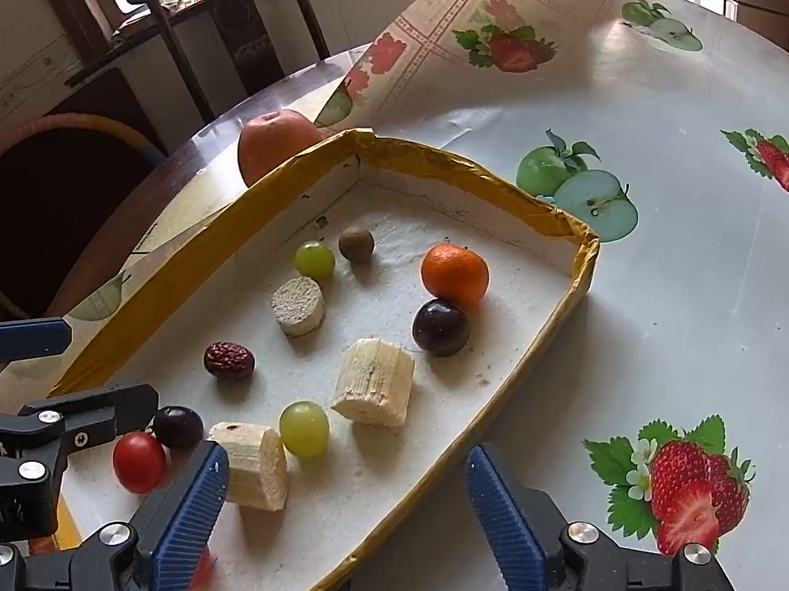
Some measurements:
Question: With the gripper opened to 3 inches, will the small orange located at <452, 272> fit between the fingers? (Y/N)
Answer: Y.

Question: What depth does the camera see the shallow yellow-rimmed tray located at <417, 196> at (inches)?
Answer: 10.7

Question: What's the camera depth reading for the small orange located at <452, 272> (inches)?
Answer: 8.0

